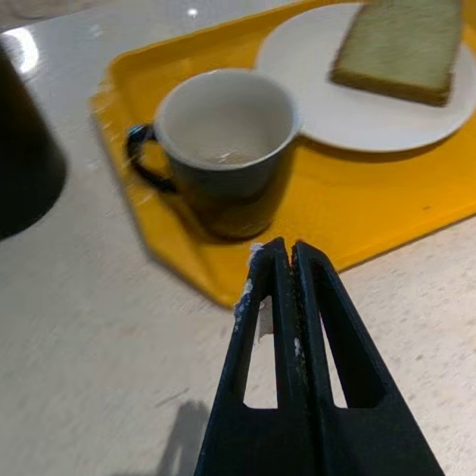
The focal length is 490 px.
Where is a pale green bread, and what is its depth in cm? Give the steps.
Location: (402, 46)
Opposite edges: (348, 30), (457, 55)
Span in pixels = √((457 - 348)² + (55 - 30)²) = 112 px
Physical span ≈ 10.9 cm
Depth = focal length · physical span / span in pixels = 490 · 10.9 / 112 = 47.7 cm
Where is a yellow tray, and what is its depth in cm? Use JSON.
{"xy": [440, 189], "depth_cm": 41.4}
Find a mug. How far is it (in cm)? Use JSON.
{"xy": [224, 144], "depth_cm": 38.5}
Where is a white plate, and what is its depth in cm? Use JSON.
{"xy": [364, 129], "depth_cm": 43.9}
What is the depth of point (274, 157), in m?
0.315
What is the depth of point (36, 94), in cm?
48.0
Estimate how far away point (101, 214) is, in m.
0.401
